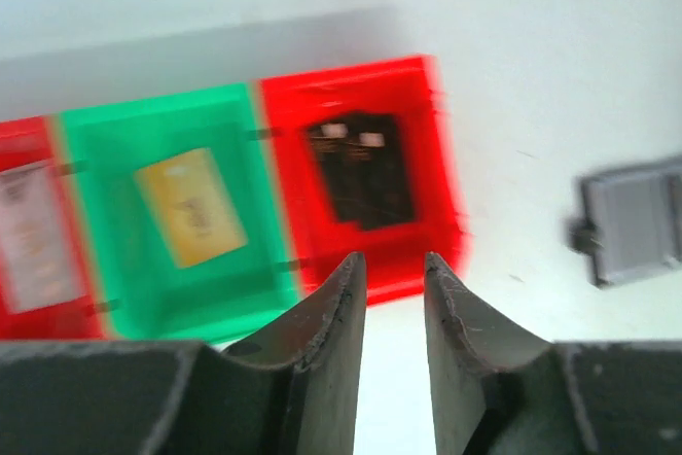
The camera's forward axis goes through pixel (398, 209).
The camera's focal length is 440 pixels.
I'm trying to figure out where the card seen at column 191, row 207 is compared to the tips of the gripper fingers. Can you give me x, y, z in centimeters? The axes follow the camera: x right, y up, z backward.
(-16.5, 2.0, -20.6)

